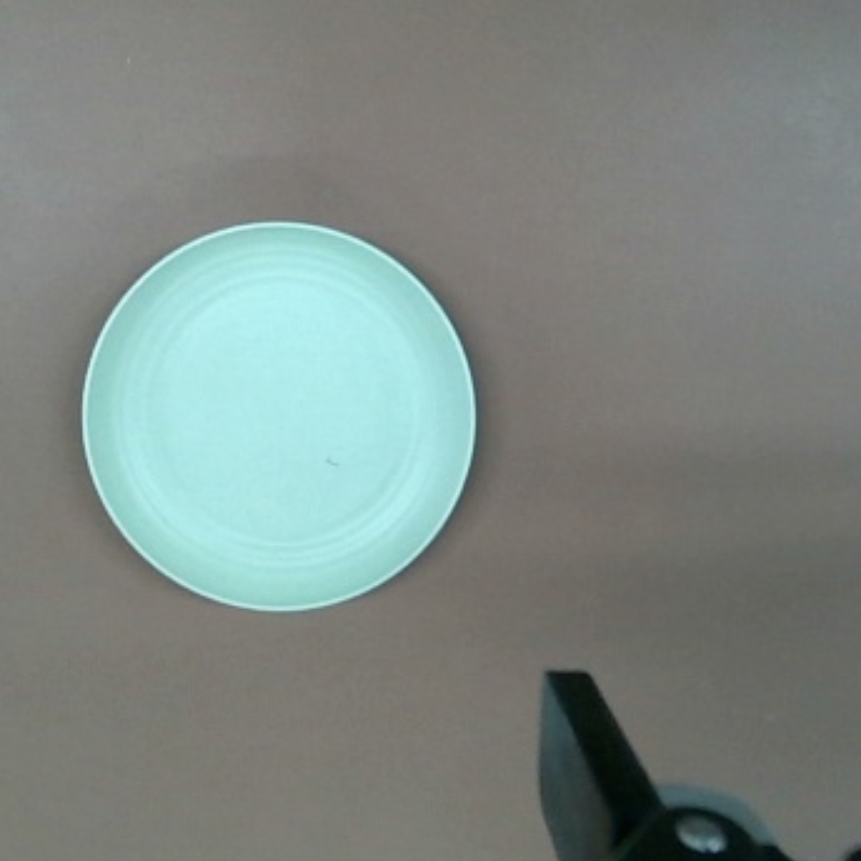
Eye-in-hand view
The distance from the fingertips to the green plate seen at (281, 421) is 41 centimeters.
